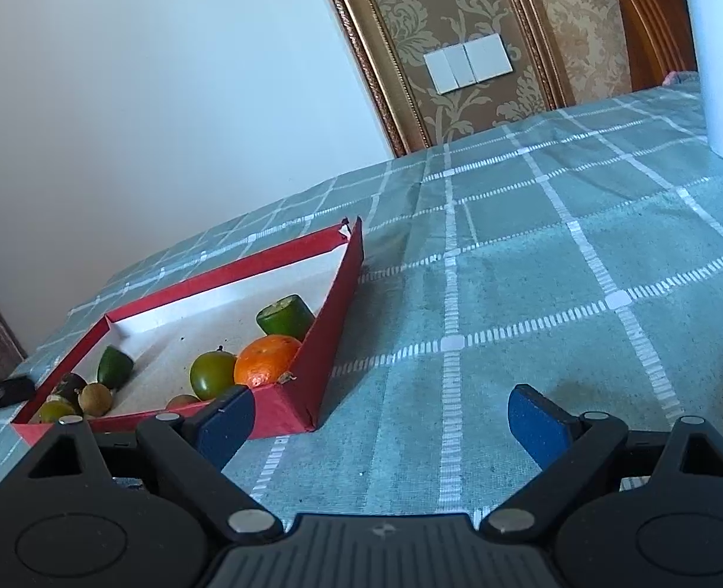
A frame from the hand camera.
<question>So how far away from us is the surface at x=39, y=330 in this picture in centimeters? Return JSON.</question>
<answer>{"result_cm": 104.3}</answer>
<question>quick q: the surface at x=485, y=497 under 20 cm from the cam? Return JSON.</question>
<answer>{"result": true}</answer>
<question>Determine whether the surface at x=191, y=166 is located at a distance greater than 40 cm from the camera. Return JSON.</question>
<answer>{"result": true}</answer>
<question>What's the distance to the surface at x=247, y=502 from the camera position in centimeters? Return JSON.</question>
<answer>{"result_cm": 6.3}</answer>
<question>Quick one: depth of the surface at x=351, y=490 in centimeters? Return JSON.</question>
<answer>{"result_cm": 17.2}</answer>
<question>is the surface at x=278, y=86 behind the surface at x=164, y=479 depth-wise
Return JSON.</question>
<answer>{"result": true}</answer>
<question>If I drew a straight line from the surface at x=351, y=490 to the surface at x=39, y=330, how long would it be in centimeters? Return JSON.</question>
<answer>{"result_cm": 128.1}</answer>
